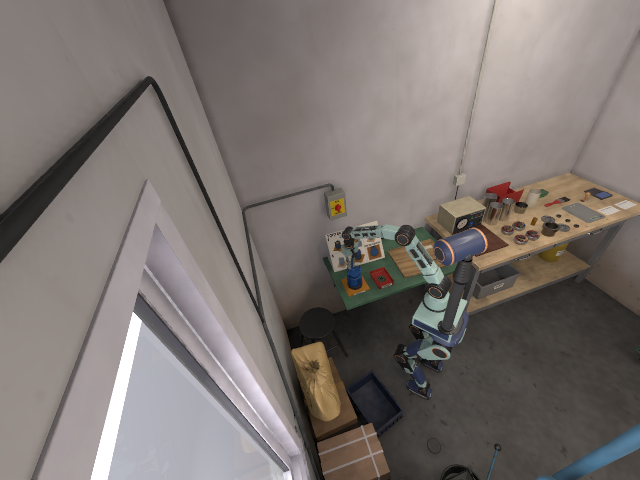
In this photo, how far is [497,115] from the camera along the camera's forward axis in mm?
2014

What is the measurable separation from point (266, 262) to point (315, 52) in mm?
1406

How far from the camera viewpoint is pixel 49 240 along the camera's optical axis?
206 mm

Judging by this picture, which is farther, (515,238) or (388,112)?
(515,238)

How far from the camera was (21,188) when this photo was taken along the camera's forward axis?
7.69 inches

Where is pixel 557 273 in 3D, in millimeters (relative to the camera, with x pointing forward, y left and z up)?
(2582, -2164, -305)

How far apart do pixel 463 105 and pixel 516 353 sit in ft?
6.556

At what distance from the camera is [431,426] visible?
2.031 metres

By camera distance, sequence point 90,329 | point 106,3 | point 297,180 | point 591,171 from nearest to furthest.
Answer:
point 90,329 < point 106,3 < point 297,180 < point 591,171

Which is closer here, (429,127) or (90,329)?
(90,329)

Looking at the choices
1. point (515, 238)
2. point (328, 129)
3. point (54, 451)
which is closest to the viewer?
point (54, 451)

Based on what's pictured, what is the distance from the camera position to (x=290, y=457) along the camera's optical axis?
1168mm

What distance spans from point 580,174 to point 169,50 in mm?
3278

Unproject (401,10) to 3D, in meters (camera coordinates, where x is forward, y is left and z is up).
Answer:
(1.450, -0.417, 1.174)

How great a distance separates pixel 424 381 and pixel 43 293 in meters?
2.324

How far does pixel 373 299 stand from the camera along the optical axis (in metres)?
1.966

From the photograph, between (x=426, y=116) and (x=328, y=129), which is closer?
(x=328, y=129)

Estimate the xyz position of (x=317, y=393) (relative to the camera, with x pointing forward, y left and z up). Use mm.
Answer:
(1553, 14, -841)

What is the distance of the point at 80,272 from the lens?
0.227 meters

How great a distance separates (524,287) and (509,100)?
1.575 m

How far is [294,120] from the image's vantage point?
161.7cm

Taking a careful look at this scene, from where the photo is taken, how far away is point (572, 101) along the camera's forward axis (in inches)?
84.36

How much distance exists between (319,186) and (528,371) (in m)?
2.171
